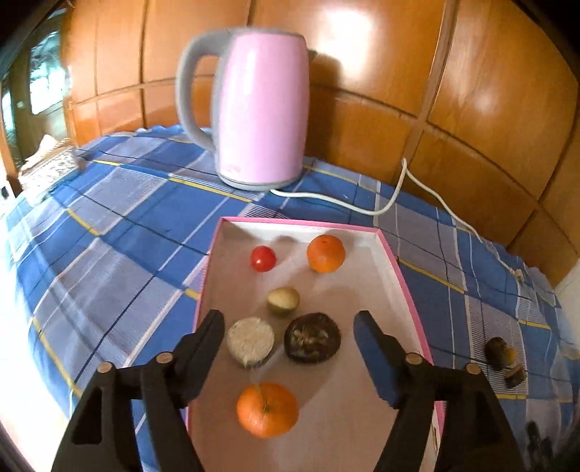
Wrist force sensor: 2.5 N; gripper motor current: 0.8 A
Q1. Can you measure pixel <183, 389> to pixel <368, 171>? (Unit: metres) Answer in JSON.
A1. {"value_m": 0.481}

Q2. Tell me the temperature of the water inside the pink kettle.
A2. I can't tell the water's temperature from a photo, or even whether there's any water inside.

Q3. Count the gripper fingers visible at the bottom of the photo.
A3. Two

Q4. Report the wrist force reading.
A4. 2.5 N

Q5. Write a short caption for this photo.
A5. Gripper reaching over a kitchen table

